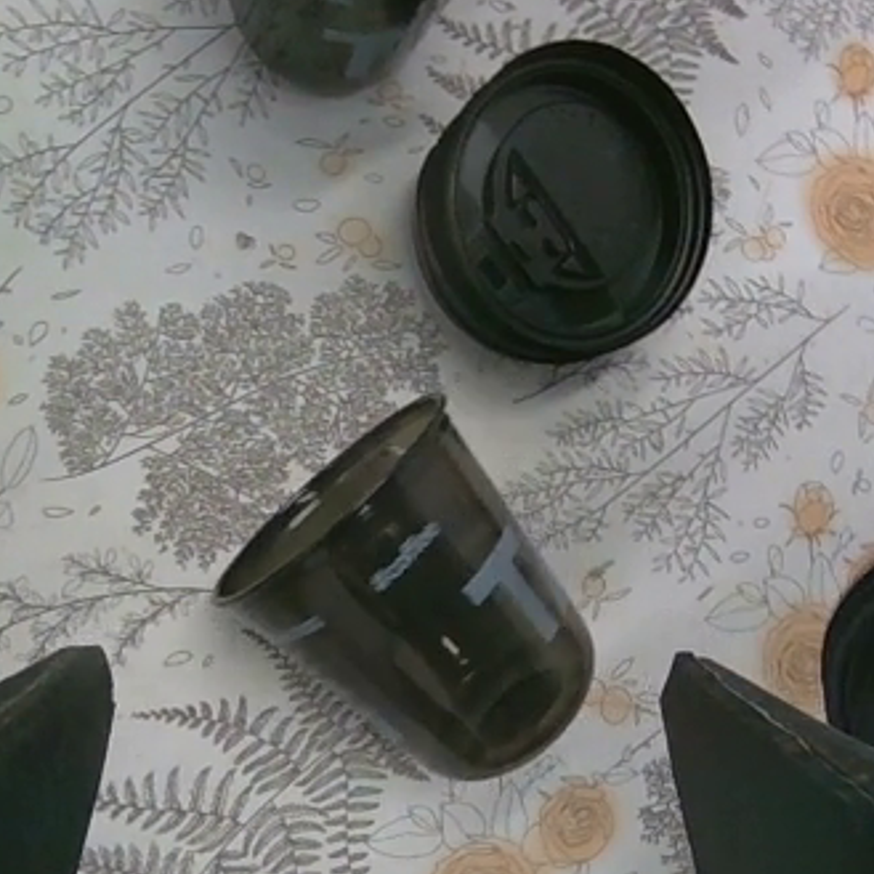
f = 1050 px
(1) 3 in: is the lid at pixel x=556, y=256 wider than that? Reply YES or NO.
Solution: YES
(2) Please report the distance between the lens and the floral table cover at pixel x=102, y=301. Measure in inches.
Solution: ~13.1 in
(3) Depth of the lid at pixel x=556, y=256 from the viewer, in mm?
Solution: ~331 mm
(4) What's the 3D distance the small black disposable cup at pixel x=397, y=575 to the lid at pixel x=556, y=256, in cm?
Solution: ~12.8 cm
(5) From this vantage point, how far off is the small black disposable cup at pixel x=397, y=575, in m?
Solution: ~0.268 m
